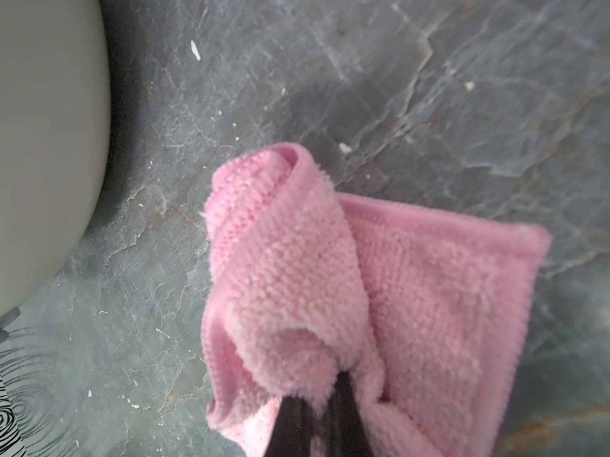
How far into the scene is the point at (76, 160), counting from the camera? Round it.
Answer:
~13 centimetres
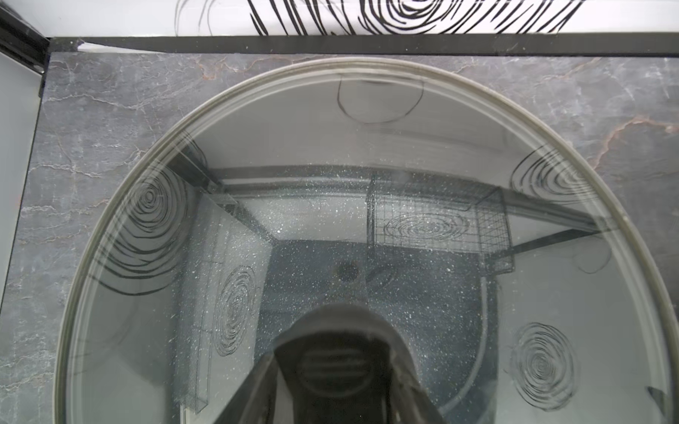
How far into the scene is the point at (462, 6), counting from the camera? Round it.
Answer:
~25 centimetres
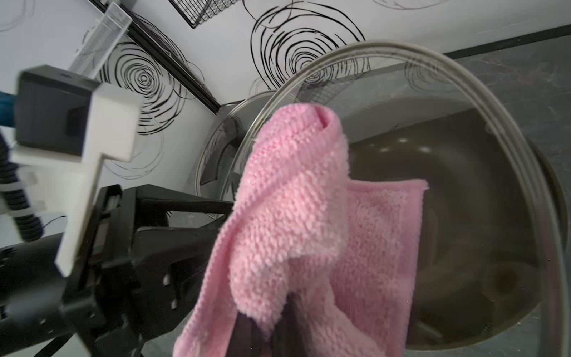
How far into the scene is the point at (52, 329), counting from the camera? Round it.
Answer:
~12 centimetres
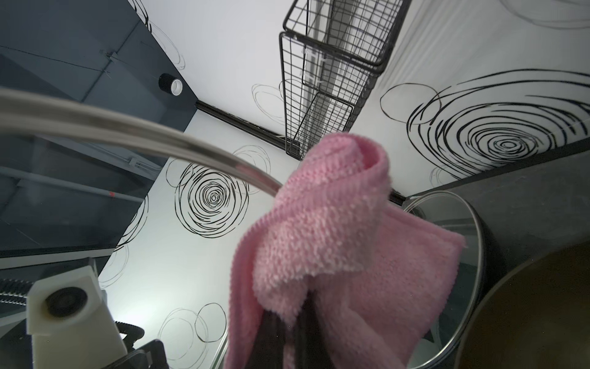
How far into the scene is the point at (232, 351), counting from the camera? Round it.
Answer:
~8 centimetres
